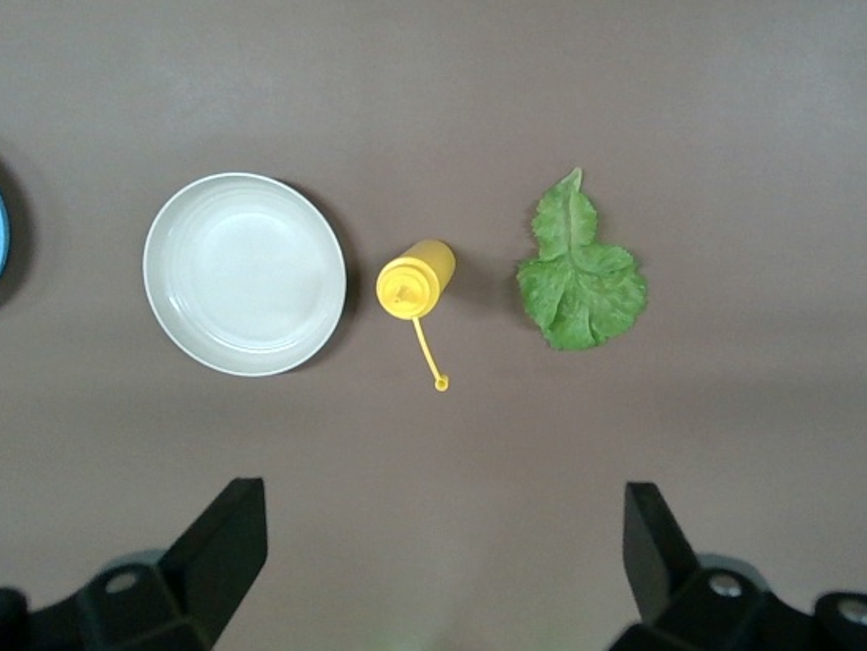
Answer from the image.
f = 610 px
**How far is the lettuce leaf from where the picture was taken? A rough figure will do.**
about 573 millimeters

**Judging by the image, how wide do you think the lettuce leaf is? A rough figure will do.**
about 96 millimeters

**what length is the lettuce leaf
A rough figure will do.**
about 141 millimeters

